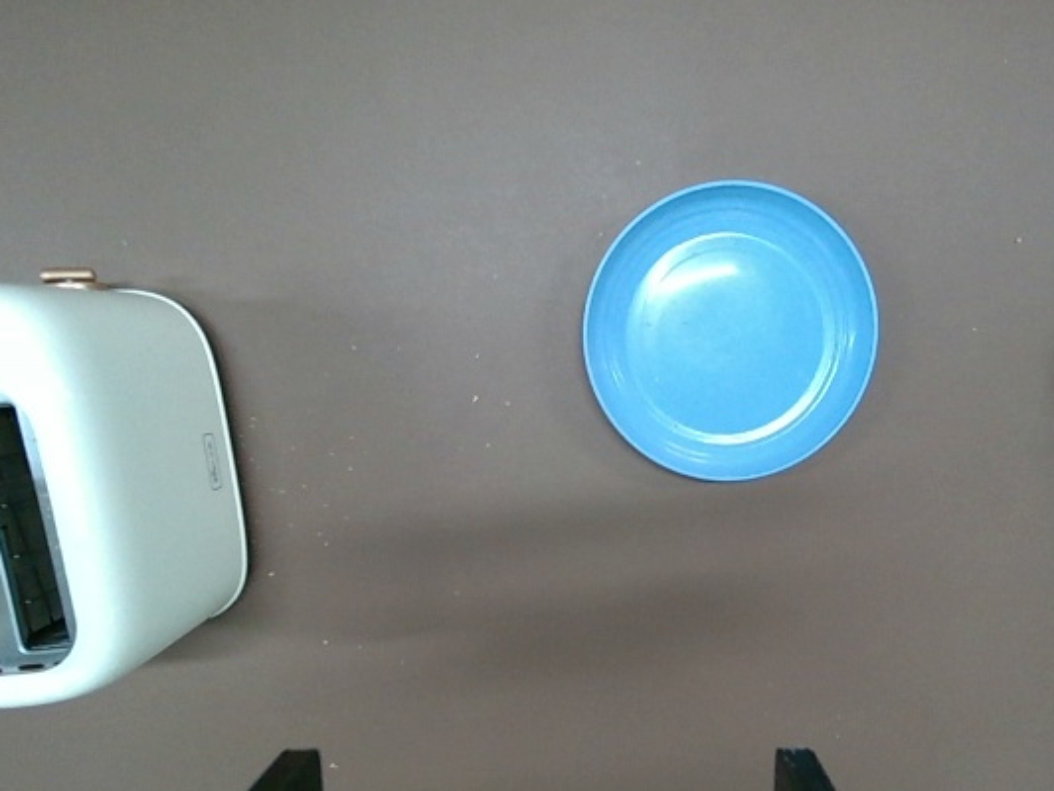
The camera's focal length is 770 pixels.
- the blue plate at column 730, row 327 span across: 20.0 centimeters
